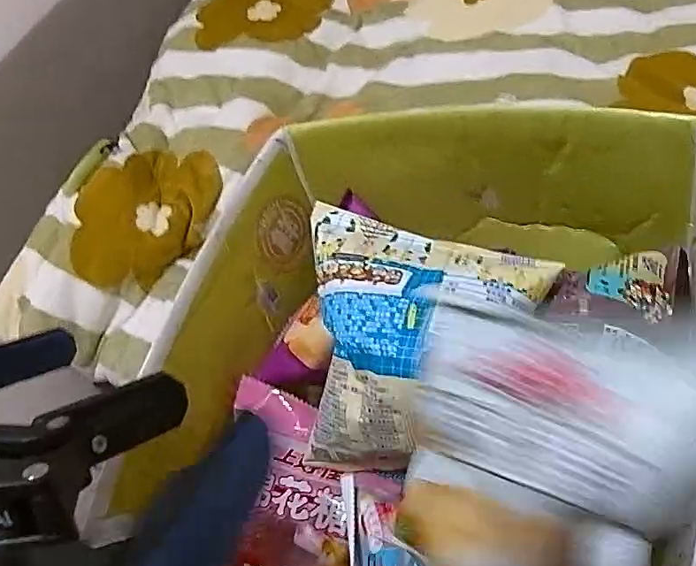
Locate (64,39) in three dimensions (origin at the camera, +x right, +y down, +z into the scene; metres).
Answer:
(-0.648, -0.492, 0.973)

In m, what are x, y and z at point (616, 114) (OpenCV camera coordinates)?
(0.119, -0.078, 0.216)

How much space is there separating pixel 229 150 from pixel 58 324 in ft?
1.28

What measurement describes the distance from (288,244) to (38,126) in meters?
0.92

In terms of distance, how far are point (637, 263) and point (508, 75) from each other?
1.905 feet

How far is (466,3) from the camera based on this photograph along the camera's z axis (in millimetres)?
843

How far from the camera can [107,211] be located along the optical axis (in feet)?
2.69

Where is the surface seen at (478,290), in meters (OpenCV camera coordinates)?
(0.051, 0.003, 0.209)

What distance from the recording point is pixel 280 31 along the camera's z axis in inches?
38.30

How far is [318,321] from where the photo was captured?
0.29m

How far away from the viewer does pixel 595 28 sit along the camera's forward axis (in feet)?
2.31

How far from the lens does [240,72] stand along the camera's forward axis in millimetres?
919

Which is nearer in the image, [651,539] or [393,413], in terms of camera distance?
[651,539]

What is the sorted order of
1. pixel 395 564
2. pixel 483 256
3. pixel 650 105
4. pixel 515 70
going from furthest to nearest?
pixel 515 70
pixel 650 105
pixel 483 256
pixel 395 564

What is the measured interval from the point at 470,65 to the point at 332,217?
0.63 m

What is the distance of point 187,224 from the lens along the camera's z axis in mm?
816

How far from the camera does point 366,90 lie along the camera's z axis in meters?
0.84

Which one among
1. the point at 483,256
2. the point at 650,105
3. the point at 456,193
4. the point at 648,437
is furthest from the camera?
the point at 650,105

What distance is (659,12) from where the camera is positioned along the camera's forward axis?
659mm

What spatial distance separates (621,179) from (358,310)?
14.5cm

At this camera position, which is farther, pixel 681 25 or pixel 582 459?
pixel 681 25

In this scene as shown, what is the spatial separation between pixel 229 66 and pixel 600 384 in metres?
0.95

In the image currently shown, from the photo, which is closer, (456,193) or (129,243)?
(456,193)
